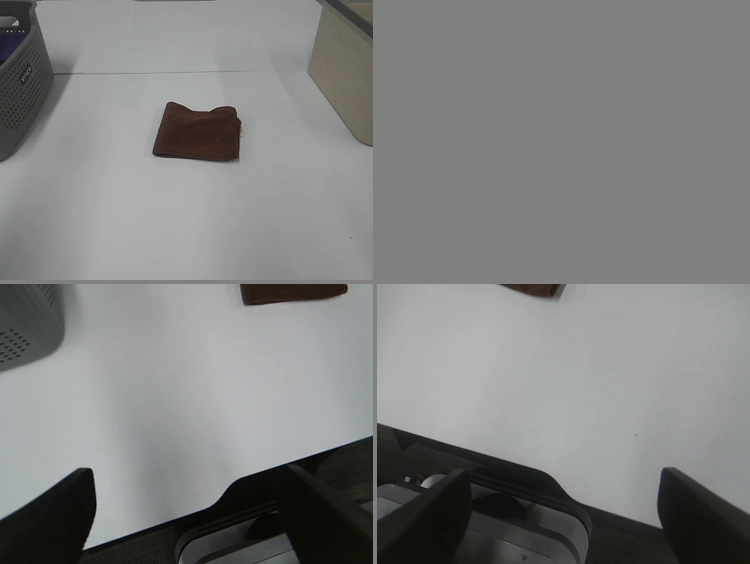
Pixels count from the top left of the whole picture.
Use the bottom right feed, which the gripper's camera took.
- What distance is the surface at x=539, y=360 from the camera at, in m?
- About 0.399 metres.
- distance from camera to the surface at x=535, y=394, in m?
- About 0.397 metres.
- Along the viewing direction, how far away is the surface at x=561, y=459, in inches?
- About 15.1 inches.
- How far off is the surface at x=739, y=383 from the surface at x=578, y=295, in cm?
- About 22.8 centimetres.
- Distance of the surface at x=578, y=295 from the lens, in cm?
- About 39.4 centimetres.
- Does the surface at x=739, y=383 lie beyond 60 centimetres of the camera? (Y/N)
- N.
